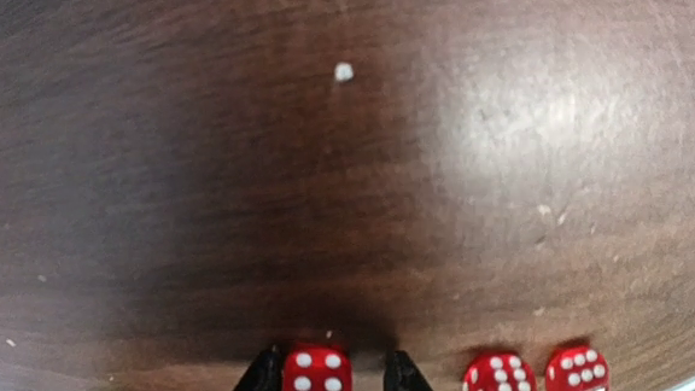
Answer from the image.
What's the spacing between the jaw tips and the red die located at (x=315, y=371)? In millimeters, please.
about 8 millimeters
